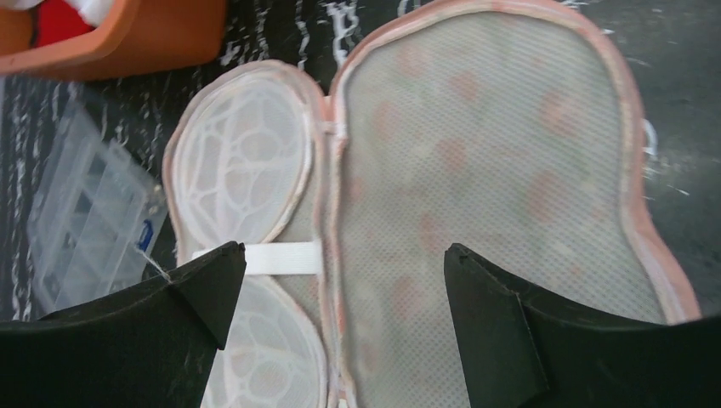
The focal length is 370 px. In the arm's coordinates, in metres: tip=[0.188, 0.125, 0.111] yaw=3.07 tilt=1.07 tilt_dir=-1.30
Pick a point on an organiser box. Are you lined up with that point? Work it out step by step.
Organiser box: at (76, 221)
Where the gripper would land if lowered vertically: (430, 248)
Offset right in the image: about -0.390 m
Offset up in the image: about 0.031 m
Image right, in the arm's axes = (cos(yaw), sin(yaw)) = (cos(3.07), sin(3.07)) = (-0.997, 0.072)
Image up, in the arm's axes = (-sin(yaw), cos(yaw)) = (-0.072, -0.997)
Move = offset right * image right + offset up * image up = -0.390 * (-0.997, 0.072) + 0.031 * (-0.072, -0.997) = (0.387, -0.059) m
Target = tip + move = (0.188, 0.125) + (0.387, -0.059) = (0.575, 0.066) m
Length of the move = sqrt(0.387^2 + (-0.059)^2) = 0.391 m
Lined up (within 0.02 m)? 0.391 >= 0.02, so no
